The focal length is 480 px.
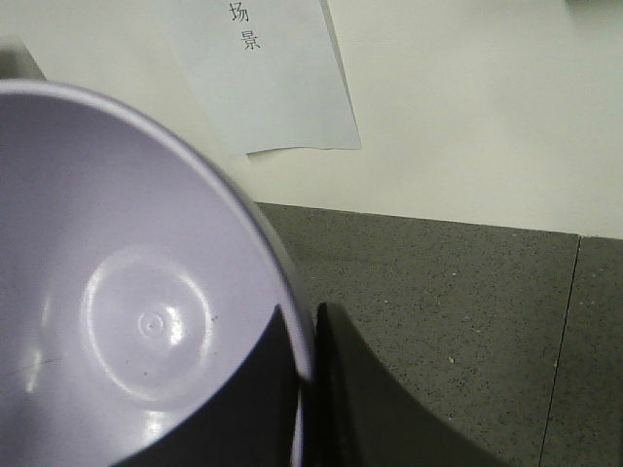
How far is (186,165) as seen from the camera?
12.3 cm

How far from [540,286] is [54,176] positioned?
0.506 m

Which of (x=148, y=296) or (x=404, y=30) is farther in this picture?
(x=404, y=30)

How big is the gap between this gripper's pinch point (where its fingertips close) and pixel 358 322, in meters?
0.449

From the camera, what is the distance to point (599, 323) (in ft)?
1.538

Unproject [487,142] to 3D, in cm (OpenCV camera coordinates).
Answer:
(19.1, -8.2, 52.2)

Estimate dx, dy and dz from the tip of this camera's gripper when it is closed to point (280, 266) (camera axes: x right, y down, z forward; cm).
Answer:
(-0.6, -2.0, -2.1)

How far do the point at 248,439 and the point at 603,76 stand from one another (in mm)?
470

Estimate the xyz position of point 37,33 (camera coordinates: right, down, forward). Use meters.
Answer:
(-0.419, -0.284, 0.743)

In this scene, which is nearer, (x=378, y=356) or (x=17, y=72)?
(x=378, y=356)

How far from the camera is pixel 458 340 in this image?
19.75 inches

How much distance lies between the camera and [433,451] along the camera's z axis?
6.0 centimetres

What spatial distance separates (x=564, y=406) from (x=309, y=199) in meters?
0.428

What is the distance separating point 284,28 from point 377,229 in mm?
289

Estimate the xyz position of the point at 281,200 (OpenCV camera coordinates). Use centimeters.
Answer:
(-4.6, -2.8, 76.8)

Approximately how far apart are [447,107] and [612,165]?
169mm

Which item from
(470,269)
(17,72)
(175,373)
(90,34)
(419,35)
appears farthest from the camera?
(17,72)

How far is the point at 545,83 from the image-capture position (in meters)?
0.448

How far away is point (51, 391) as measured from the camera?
154mm

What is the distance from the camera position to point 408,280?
0.580 metres

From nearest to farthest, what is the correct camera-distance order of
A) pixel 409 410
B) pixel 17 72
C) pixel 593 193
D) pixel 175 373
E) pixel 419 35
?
pixel 409 410 → pixel 175 373 → pixel 419 35 → pixel 593 193 → pixel 17 72

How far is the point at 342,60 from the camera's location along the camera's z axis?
0.532m

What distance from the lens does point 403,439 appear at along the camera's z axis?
64 millimetres

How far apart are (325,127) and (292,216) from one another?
18.1 centimetres

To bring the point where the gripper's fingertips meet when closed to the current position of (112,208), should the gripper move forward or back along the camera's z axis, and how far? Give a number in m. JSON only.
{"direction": "forward", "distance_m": 0.023}

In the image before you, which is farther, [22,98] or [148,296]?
[148,296]

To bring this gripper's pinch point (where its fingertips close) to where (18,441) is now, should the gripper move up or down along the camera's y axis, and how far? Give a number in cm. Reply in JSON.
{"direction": "down", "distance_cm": 3.8}
